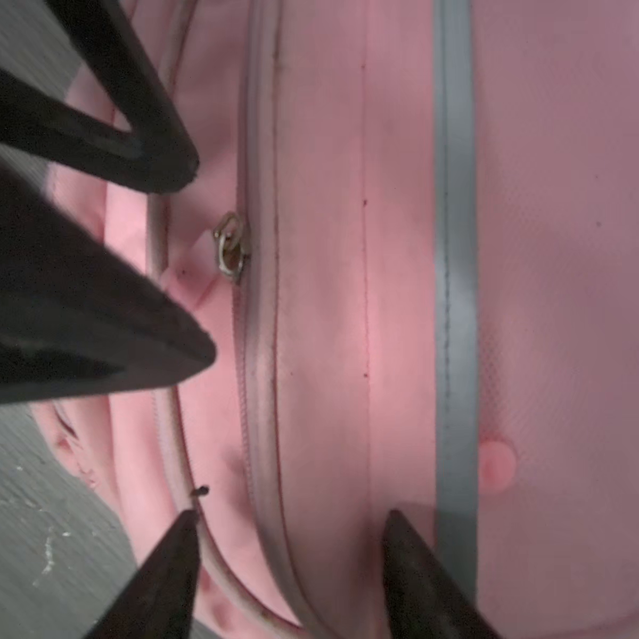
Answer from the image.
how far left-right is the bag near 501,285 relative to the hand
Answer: Right by 0.052 m
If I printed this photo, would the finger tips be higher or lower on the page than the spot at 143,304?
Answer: Lower
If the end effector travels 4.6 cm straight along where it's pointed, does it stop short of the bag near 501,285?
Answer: No
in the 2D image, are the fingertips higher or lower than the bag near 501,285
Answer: Lower
